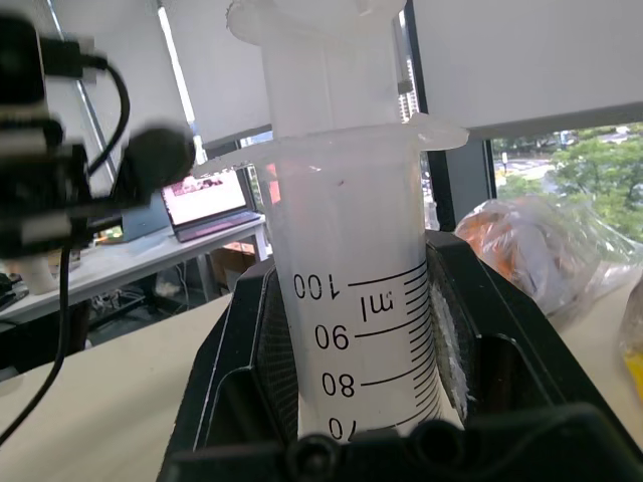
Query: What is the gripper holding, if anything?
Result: A large plastic syringe
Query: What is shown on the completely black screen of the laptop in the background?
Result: The laptop screen is lit, not black.
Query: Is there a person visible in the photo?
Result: No, there is no person visible in the photo.
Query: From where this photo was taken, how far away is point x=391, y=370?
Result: That's 7.8 cm.
